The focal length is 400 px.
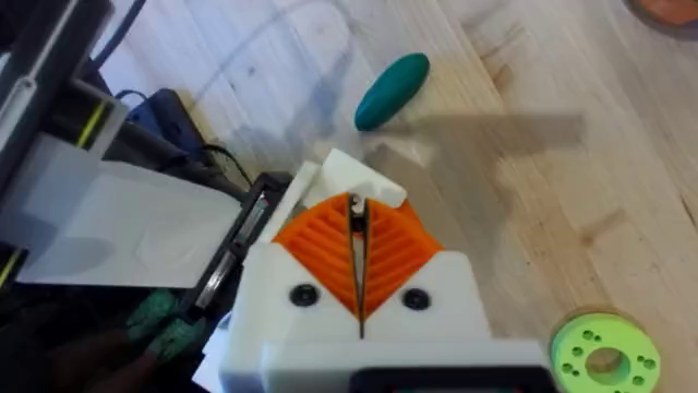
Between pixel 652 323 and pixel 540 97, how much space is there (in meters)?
0.237

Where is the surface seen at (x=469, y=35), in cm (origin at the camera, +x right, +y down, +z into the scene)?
(10.7, -14.4, 37.0)

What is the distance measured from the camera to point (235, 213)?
0.230 meters

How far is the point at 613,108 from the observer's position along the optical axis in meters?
0.355

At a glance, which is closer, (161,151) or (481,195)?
(161,151)

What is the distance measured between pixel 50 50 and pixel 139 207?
79 millimetres

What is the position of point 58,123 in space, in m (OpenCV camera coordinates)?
(-0.097, -0.022, 0.131)

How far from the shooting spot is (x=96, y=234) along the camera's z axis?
17.2 centimetres

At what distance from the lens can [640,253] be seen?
1.203 ft

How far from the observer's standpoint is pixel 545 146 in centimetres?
37.0

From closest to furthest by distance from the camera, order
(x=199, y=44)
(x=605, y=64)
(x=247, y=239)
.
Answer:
(x=247, y=239)
(x=605, y=64)
(x=199, y=44)

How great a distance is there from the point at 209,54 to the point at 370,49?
17.0 centimetres

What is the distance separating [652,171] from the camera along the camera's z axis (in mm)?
356

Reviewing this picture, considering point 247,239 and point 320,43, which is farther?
point 320,43

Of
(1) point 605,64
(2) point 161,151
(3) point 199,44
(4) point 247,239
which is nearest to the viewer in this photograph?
(4) point 247,239

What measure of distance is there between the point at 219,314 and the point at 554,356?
31.2 cm

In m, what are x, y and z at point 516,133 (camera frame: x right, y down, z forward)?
(0.152, -0.054, 0.373)

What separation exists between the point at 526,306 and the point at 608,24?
0.268m

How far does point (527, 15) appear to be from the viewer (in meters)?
0.359

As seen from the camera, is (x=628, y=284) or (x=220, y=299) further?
(x=628, y=284)

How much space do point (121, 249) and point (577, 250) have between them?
373 mm

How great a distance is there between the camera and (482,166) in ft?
1.255

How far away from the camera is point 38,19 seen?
0.118m
